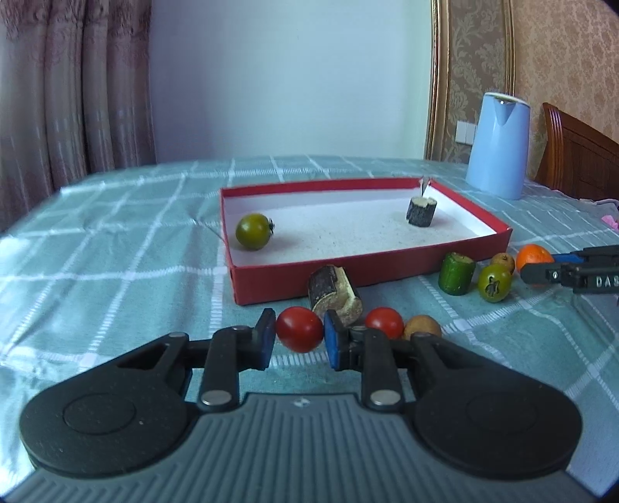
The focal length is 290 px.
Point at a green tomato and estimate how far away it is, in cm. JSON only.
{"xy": [254, 229], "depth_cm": 26.4}
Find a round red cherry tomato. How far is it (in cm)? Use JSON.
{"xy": [297, 325], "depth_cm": 13.6}
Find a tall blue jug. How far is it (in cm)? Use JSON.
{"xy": [499, 152], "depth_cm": 48.9}
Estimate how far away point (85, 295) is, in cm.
19.8
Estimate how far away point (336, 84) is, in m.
1.036
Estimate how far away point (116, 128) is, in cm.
94.3
